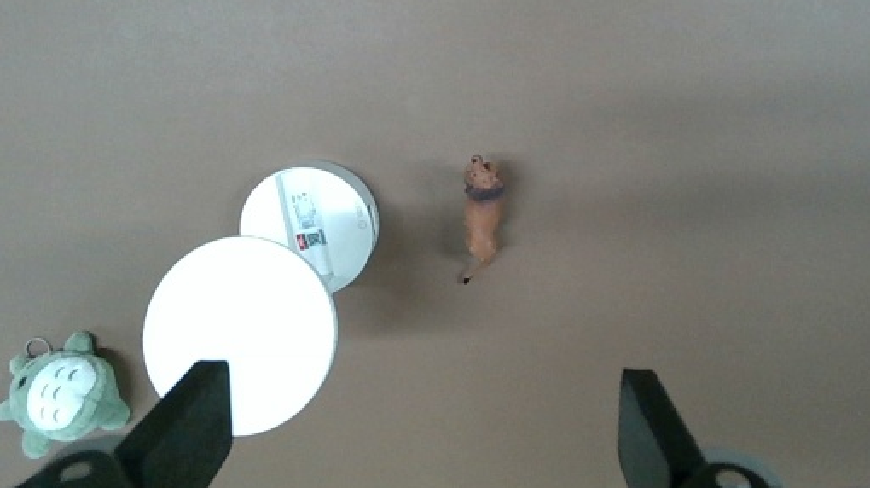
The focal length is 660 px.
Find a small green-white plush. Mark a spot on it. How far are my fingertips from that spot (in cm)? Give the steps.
Where the fingertips would meet: at (426, 405), depth ≈ 16.4 cm
Small green-white plush: at (62, 395), depth ≈ 58.2 cm
Ahead = object depth - fingertip depth = 58.2 - 16.4 = 41.8 cm
Right of the fingertips ≈ -35.0 cm
Down from the fingertips ≈ 15.0 cm
Straight-line distance = √(ahead² + right² + down²) = √(41.8² + (-35.0)² + 15.0²) = 56.5 cm
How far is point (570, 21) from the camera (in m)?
0.580
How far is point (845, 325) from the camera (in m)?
0.620
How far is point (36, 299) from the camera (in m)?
0.629
